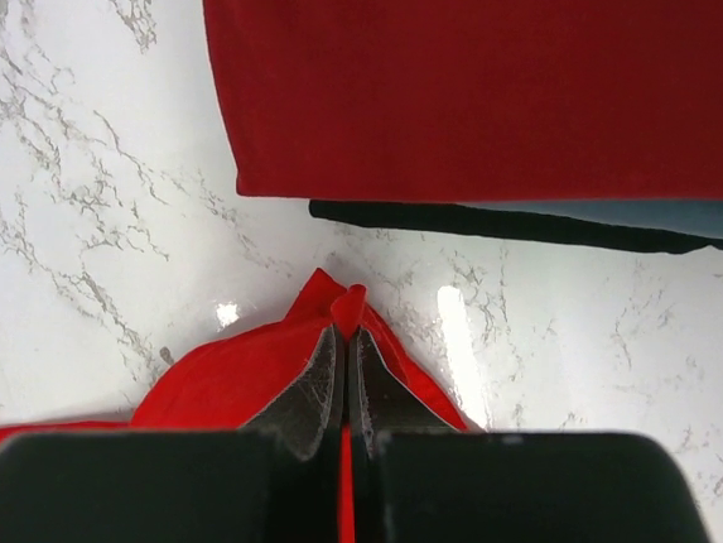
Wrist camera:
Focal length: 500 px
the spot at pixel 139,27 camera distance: 0.28 metres
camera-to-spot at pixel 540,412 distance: 0.29 metres
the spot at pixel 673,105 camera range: 0.17 metres
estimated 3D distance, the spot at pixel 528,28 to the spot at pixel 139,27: 0.23 metres
